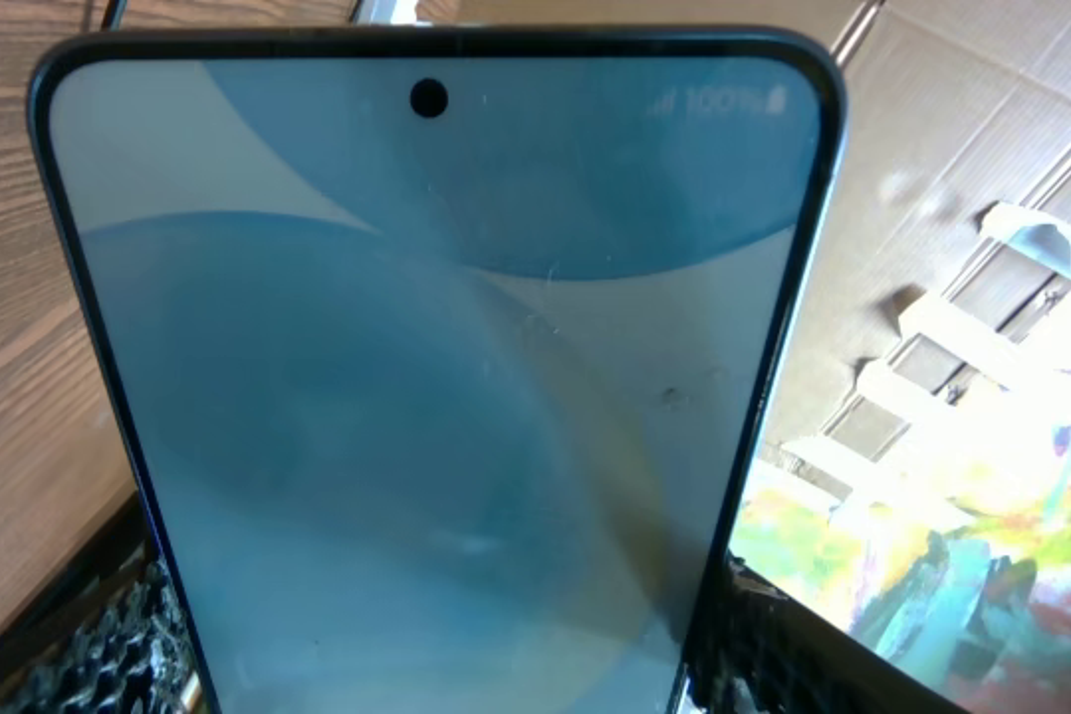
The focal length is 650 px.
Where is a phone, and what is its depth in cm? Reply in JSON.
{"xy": [437, 240], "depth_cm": 6.5}
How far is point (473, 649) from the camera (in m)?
0.093
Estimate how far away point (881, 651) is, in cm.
118.7
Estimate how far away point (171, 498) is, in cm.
8.0
